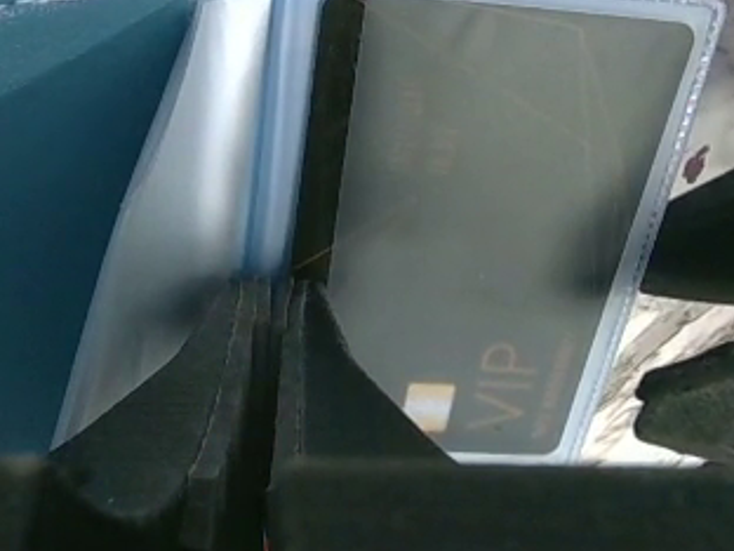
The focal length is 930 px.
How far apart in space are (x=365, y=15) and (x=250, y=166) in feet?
0.09

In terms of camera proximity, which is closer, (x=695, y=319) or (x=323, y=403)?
(x=323, y=403)

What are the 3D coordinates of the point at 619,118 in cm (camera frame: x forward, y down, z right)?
(13.8, -2.3, 3.8)

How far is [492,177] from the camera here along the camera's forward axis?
0.14 metres

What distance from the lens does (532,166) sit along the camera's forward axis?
141mm

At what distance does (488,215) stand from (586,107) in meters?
0.02

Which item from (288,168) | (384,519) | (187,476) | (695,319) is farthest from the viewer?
(695,319)

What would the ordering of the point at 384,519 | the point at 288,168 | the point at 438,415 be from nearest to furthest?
the point at 384,519 → the point at 288,168 → the point at 438,415

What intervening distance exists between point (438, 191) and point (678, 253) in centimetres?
4.8

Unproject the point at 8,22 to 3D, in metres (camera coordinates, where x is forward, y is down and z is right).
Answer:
(0.100, -0.028, -0.040)

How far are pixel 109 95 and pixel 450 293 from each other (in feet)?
0.21

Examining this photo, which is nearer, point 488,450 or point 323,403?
point 323,403

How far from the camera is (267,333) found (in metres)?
0.12

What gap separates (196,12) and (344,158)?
0.03 metres

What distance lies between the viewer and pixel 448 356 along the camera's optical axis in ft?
0.53

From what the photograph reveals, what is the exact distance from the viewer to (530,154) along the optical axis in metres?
0.14

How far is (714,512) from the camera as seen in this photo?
34 mm

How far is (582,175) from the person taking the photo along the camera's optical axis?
143 millimetres

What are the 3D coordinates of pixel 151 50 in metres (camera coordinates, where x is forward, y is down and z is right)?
(0.114, -0.029, -0.027)

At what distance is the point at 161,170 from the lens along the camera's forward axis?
122mm

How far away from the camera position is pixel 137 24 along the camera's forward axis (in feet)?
0.36

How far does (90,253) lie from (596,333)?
86mm
